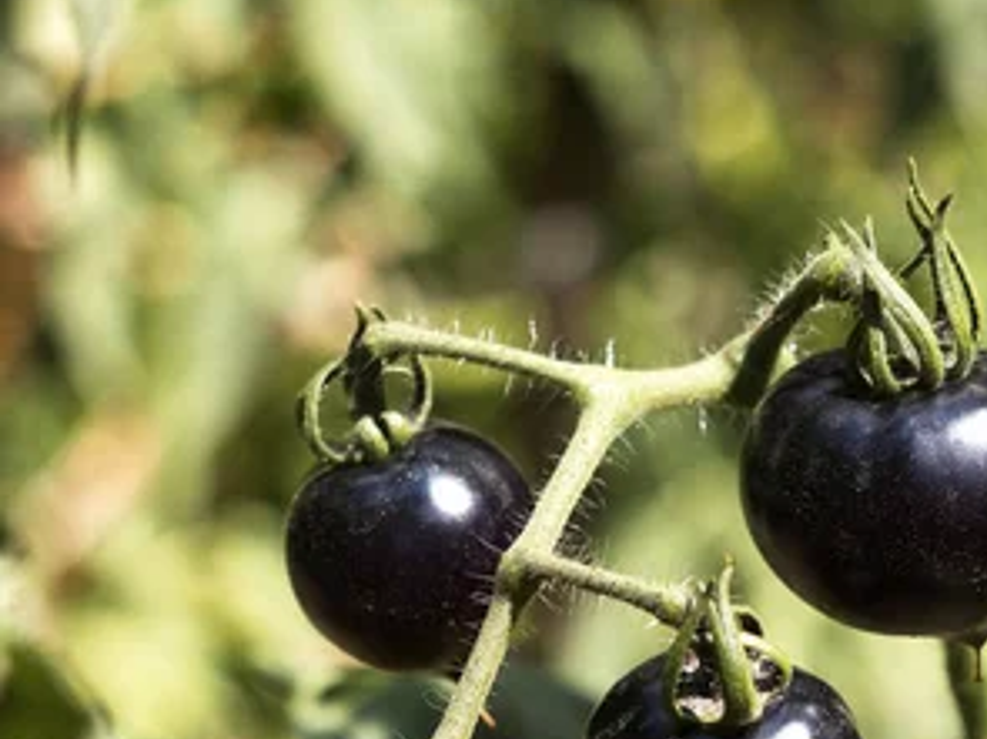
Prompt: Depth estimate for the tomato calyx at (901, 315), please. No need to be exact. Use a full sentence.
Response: In camera coordinates, the tomato calyx at (901, 315) has a depth of 502 millimetres.

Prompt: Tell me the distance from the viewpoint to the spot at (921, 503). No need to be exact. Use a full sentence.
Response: The spot at (921, 503) has a depth from the camera of 505 millimetres.

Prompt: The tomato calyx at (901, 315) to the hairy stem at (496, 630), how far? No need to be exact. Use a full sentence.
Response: In the real scene, the tomato calyx at (901, 315) and the hairy stem at (496, 630) are separated by 66 millimetres, point to point.

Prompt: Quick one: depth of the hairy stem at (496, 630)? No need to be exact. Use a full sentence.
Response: Measured from the camera, the hairy stem at (496, 630) is 505 millimetres away.

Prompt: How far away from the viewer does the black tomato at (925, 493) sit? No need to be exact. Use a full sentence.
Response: The black tomato at (925, 493) lies at roughly 504 millimetres from the camera.

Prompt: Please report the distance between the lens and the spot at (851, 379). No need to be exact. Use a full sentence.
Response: Relative to the camera, the spot at (851, 379) sits at a depth of 513 millimetres.

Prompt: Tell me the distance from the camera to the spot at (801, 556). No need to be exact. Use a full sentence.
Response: From the look of it, the spot at (801, 556) is 515 millimetres from the camera.

